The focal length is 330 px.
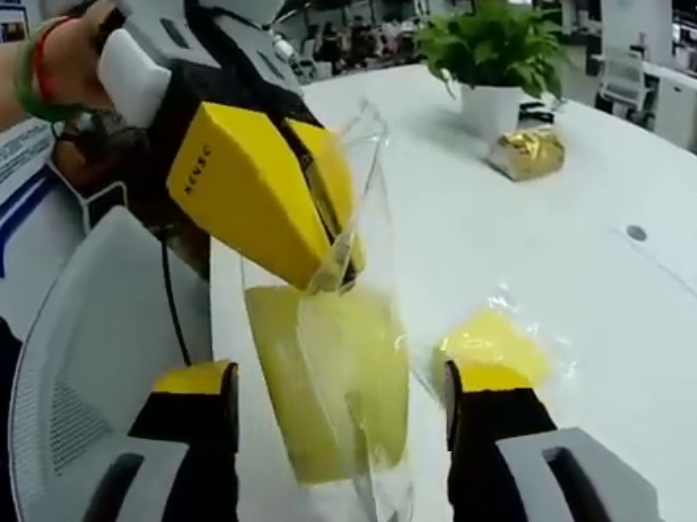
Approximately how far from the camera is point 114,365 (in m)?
0.26

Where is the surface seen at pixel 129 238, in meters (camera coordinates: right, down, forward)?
(-0.276, -0.021, 0.356)

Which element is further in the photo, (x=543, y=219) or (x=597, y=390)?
(x=543, y=219)

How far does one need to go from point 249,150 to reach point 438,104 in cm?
107.5

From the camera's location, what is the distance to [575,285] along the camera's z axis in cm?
33.3

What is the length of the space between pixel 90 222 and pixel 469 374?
209.6 centimetres

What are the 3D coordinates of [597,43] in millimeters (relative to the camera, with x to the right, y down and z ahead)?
(3536, -2858, 2879)

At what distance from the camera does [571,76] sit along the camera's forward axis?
10.505 feet

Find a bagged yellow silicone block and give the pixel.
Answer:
(326, 379)

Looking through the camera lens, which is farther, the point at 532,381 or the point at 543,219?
the point at 543,219

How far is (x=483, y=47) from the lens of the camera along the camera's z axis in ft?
1.74

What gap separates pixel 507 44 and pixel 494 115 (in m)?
0.17

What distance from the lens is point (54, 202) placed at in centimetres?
132.0

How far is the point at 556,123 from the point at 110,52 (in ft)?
3.22

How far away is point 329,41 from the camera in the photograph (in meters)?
4.58

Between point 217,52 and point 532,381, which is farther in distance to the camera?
point 532,381

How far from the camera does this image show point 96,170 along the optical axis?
4.629ft

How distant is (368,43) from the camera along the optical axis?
449.8 centimetres
